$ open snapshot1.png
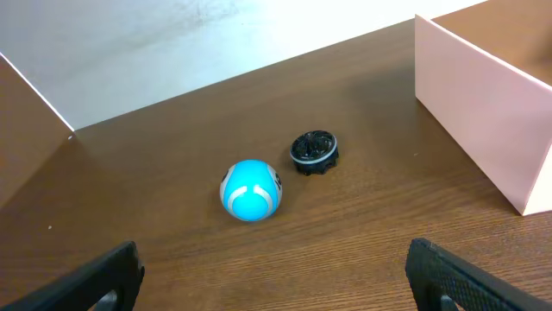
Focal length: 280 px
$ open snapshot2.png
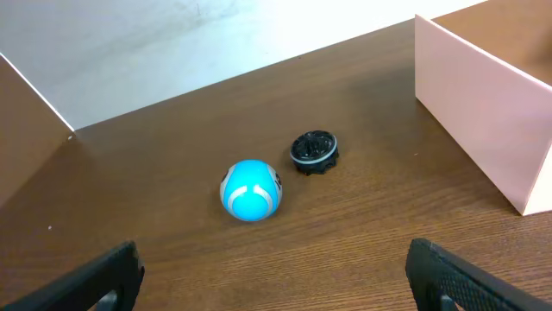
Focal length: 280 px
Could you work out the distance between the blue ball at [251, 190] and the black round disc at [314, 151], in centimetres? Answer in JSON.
{"estimate_cm": 9.0}
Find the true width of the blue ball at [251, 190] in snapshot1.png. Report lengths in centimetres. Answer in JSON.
{"estimate_cm": 5.7}
